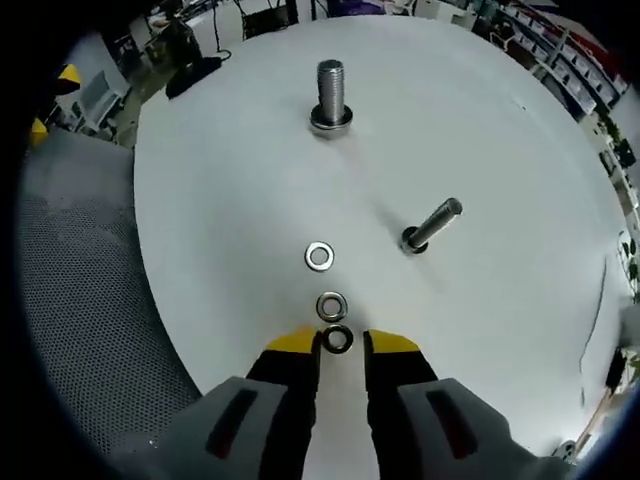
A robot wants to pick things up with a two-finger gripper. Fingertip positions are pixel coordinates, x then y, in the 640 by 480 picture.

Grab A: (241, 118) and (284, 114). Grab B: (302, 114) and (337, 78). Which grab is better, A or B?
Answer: B

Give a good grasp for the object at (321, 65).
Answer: [[291, 102], [369, 97]]

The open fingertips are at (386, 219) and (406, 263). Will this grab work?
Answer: No

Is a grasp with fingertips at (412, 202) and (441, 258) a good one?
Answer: Yes

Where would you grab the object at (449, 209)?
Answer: [[407, 193], [448, 266]]

